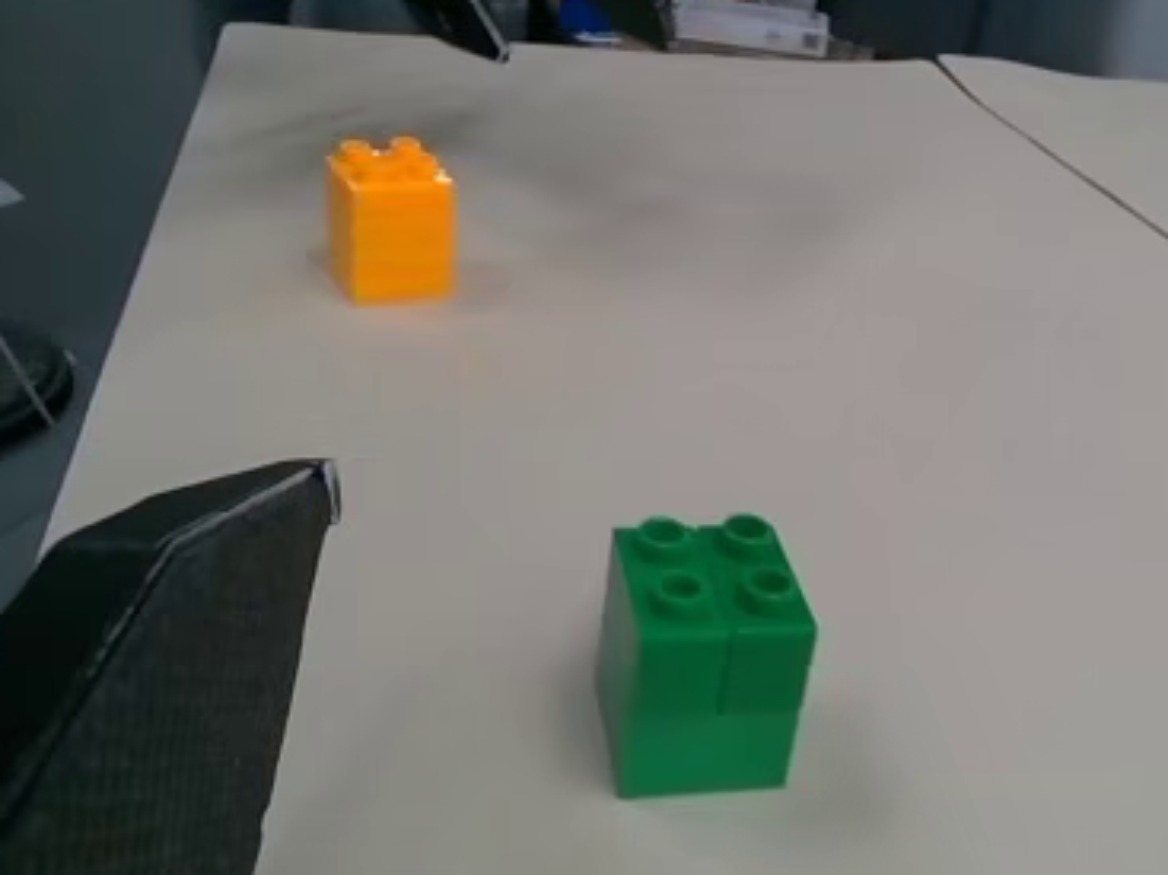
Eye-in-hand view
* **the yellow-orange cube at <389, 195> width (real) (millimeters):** 36
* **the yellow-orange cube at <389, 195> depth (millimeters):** 356
